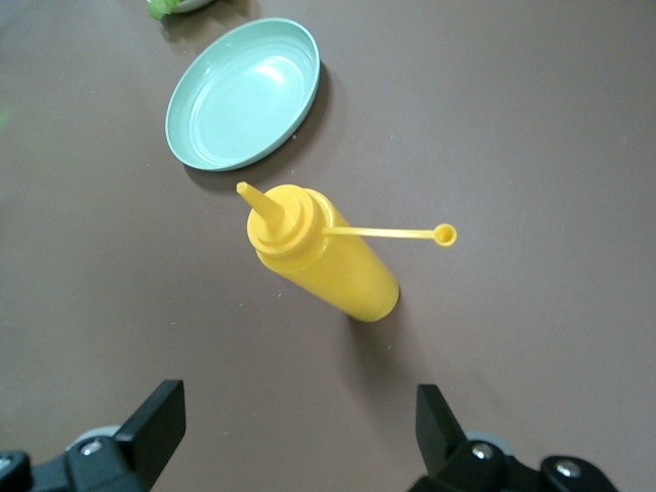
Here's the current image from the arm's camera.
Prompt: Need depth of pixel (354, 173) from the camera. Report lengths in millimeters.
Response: 367

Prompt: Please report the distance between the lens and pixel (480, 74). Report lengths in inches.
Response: 13.8

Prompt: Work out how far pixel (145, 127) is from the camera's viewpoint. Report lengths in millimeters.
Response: 522

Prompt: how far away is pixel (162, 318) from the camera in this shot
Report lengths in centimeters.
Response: 39.7

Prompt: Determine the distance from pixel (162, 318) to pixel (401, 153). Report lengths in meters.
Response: 0.282

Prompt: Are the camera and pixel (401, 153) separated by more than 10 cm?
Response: yes

